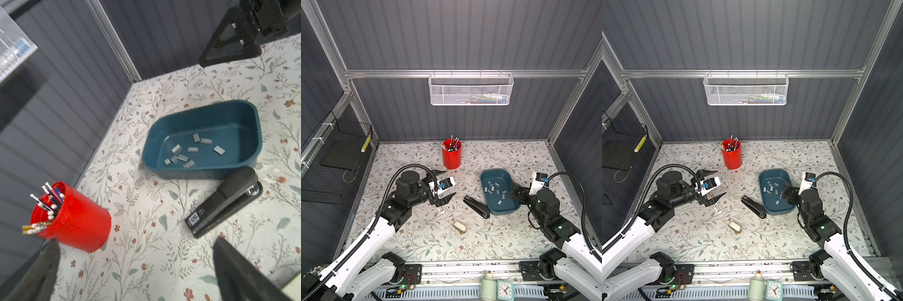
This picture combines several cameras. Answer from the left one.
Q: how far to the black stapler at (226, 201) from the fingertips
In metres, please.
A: 0.246 metres away.
